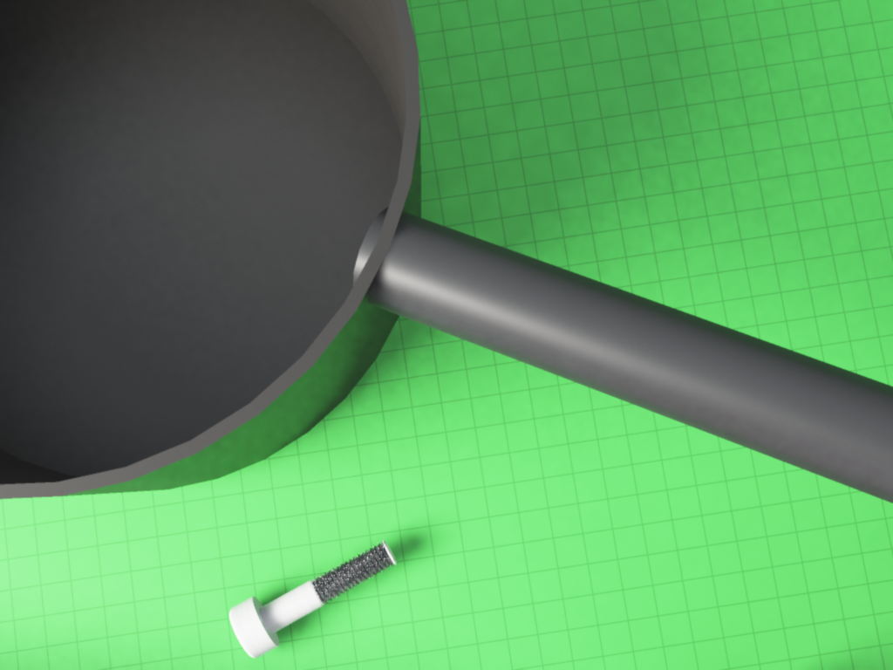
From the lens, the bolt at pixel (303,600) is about 12.6in away.
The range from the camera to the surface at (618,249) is 13.6in.
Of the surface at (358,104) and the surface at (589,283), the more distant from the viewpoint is the surface at (358,104).
